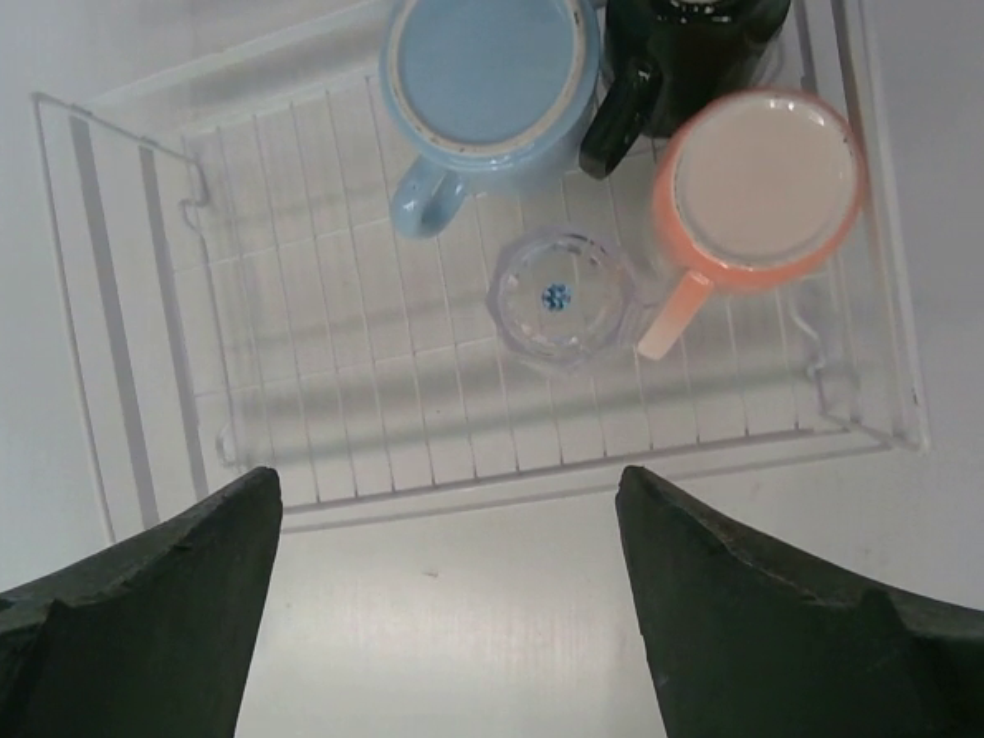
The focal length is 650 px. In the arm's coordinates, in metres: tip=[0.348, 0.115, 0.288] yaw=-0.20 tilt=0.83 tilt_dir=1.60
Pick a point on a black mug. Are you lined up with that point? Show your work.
Black mug: pixel (668, 48)
Going straight down, the gripper lands at: (559, 384)
Gap right in the picture ~ 0.056 m
Gap up in the picture ~ 0.149 m
Picture right, in the arm's axes = (cos(yaw), sin(yaw)) = (cos(-0.20), sin(-0.20)) = (0.980, -0.199)
Picture up, in the arm's axes = (-sin(yaw), cos(yaw)) = (0.199, 0.980)
Move = gap right * picture right + gap up * picture up = 0.056 * (0.980, -0.199) + 0.149 * (0.199, 0.980) = (0.085, 0.135) m
Target = tip + move = (0.348, 0.115) + (0.085, 0.135) = (0.433, 0.250) m
Length of the move = sqrt(0.085**2 + 0.135**2) = 0.160 m
Lined up (within 0.02 m)? 0.160 >= 0.02, so no
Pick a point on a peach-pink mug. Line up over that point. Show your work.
Peach-pink mug: pixel (763, 174)
Going straight down, the gripper lands at: (559, 384)
Gap right in the picture ~ 0.094 m
Gap up in the picture ~ 0.097 m
Picture right, in the arm's axes = (cos(yaw), sin(yaw)) = (cos(-0.20), sin(-0.20)) = (0.980, -0.199)
Picture up, in the arm's axes = (-sin(yaw), cos(yaw)) = (0.199, 0.980)
Move = gap right * picture right + gap up * picture up = 0.094 * (0.980, -0.199) + 0.097 * (0.199, 0.980) = (0.111, 0.076) m
Target = tip + move = (0.348, 0.115) + (0.111, 0.076) = (0.459, 0.191) m
Length of the move = sqrt(0.111**2 + 0.076**2) = 0.135 m
Lined up before moving (within 0.02 m)? 0.135 >= 0.02, so no
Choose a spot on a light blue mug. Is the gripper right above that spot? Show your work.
Light blue mug: pixel (482, 75)
Going straight down, the gripper lands at: (559, 384)
Gap right in the picture ~ -0.025 m
Gap up in the picture ~ 0.148 m
Picture right, in the arm's axes = (cos(yaw), sin(yaw)) = (cos(-0.20), sin(-0.20)) = (0.980, -0.199)
Picture up, in the arm's axes = (-sin(yaw), cos(yaw)) = (0.199, 0.980)
Move = gap right * picture right + gap up * picture up = -0.025 * (0.980, -0.199) + 0.148 * (0.199, 0.980) = (0.005, 0.150) m
Target = tip + move = (0.348, 0.115) + (0.005, 0.150) = (0.353, 0.265) m
Length of the move = sqrt(0.005**2 + 0.150**2) = 0.150 m
Lined up (within 0.02 m)? 0.150 >= 0.02, so no
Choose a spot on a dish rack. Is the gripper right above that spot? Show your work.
Dish rack: pixel (255, 330)
Going straight down, the gripper lands at: (559, 384)
Gap right in the picture ~ -0.220 m
Gap up in the picture ~ 0.036 m
Picture right, in the arm's axes = (cos(yaw), sin(yaw)) = (cos(-0.20), sin(-0.20)) = (0.980, -0.199)
Picture up, in the arm's axes = (-sin(yaw), cos(yaw)) = (0.199, 0.980)
Move = gap right * picture right + gap up * picture up = -0.220 * (0.980, -0.199) + 0.036 * (0.199, 0.980) = (-0.208, 0.079) m
Target = tip + move = (0.348, 0.115) + (-0.208, 0.079) = (0.140, 0.194) m
Length of the move = sqrt((-0.208)**2 + 0.079**2) = 0.222 m
Lined up (within 0.02 m)? 0.222 >= 0.02, so no
